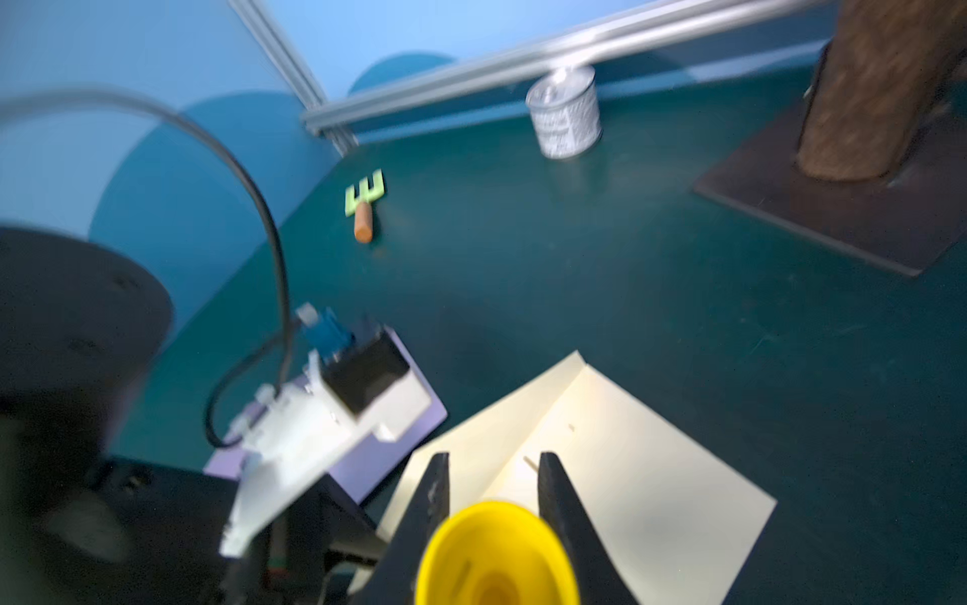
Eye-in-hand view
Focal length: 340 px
Query: If something is placed just left of the envelope in the picture, is it on the side of the envelope that faces the rake?
1. no 2. yes
Result: 2. yes
Query: In a depth visualization where nearer surfaces are drawn brighter, which would appear darker, the envelope or the rake?
1. the envelope 2. the rake
Result: 2. the rake
Query: Shifting my gaze from the envelope to the rake in this shot, do my eyes move left or right?
1. right 2. left
Result: 2. left
Query: If the envelope were picked up and set down right beside the rake, would it have moved mostly away from the camera or toward the camera?
1. toward the camera 2. away from the camera
Result: 2. away from the camera
